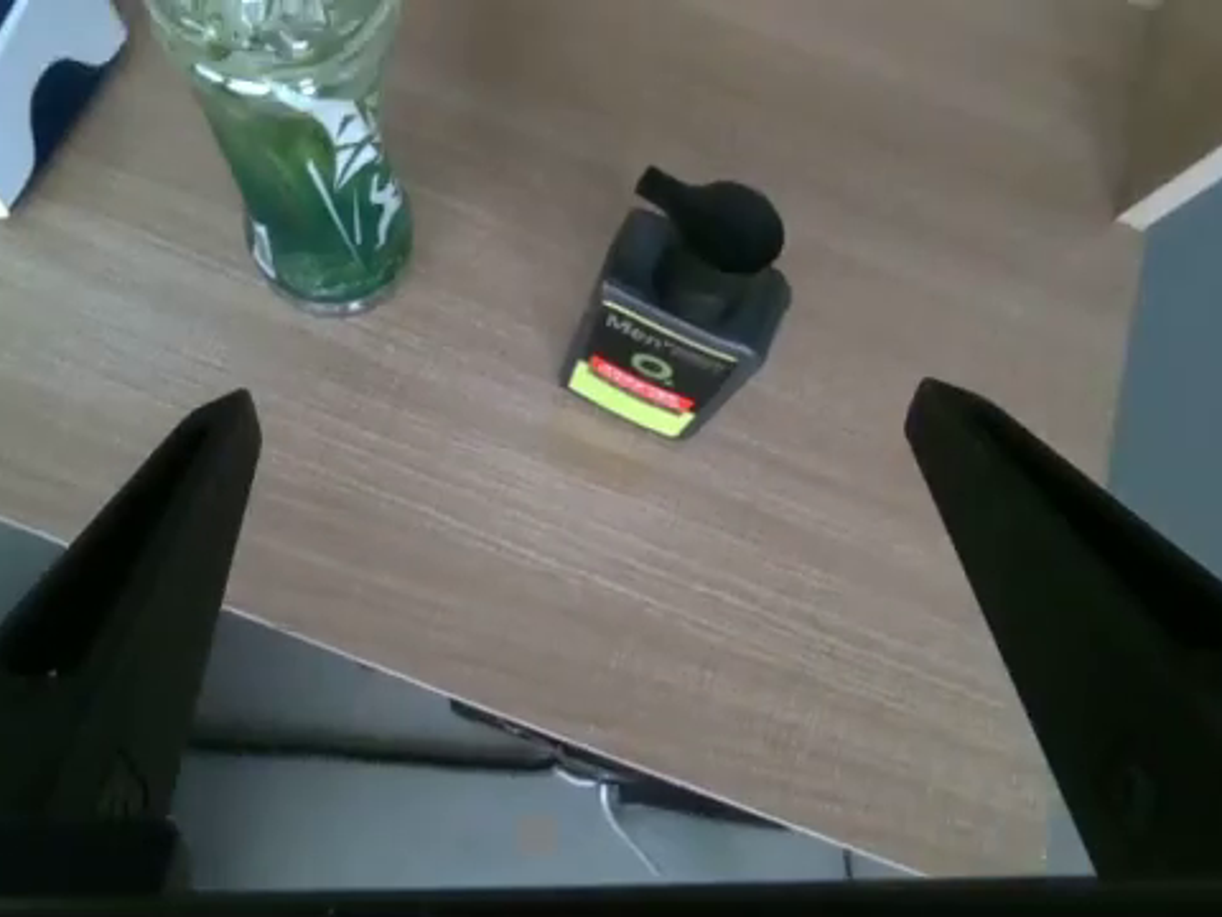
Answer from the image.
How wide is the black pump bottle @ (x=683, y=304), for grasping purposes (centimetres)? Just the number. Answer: 6.9
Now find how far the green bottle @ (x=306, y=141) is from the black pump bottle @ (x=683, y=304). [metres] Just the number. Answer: 0.139
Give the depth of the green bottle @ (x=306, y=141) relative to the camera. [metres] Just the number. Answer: 0.265
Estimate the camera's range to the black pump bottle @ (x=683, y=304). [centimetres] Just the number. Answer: 29.8
